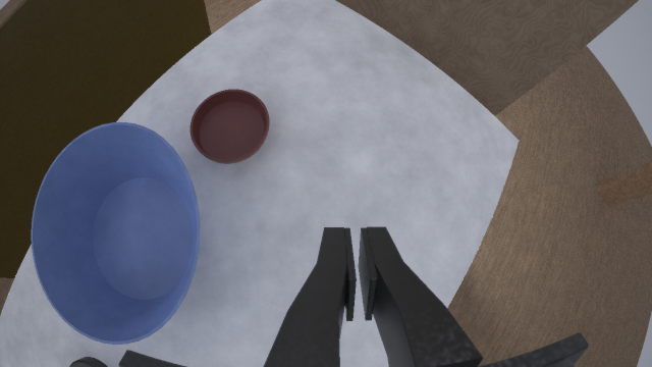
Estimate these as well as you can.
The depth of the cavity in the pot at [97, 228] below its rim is 8.5 cm.
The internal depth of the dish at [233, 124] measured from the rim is 1.8 cm.
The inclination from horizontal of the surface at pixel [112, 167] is 69 deg.
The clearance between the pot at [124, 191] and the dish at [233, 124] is 4.1 cm.
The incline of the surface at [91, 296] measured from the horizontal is 69 deg.
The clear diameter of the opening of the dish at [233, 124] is 9.2 cm.
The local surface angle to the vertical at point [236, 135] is 90 deg.
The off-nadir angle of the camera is 18 deg.
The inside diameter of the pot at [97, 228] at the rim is 20.8 cm.
